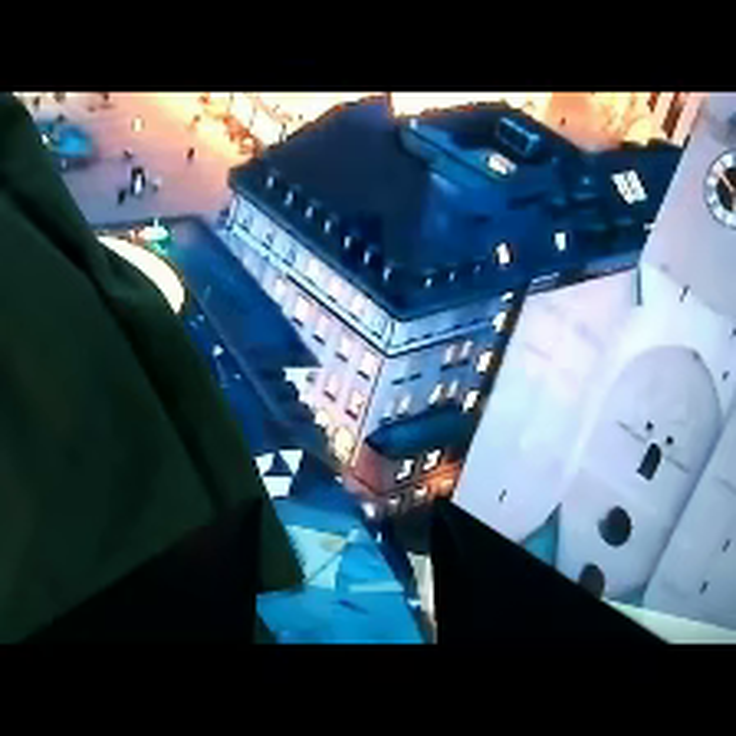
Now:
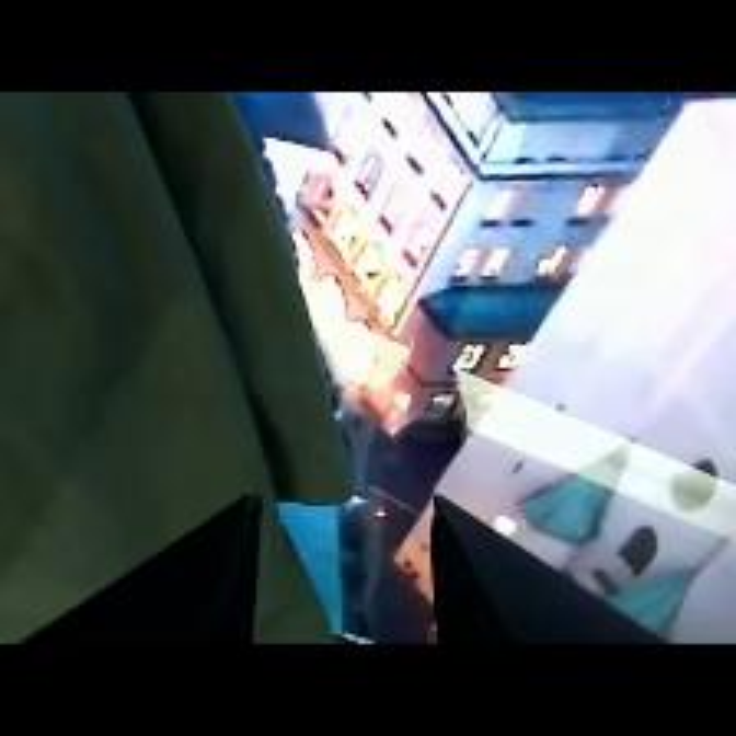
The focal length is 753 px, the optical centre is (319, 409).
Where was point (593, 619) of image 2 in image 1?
on the gripper
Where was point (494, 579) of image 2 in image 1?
on the gripper
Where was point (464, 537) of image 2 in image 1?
on the gripper
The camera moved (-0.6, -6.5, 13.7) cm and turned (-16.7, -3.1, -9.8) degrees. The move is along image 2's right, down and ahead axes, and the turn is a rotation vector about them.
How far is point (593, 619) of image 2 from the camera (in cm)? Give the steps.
Same point in image 1: it moves with the camera, so can't triangulate
Estimated depth ≈ 13.2 cm
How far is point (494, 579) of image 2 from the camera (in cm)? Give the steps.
Same point in image 1: it moves with the camera, so can't triangulate
Estimated depth ≈ 15.4 cm
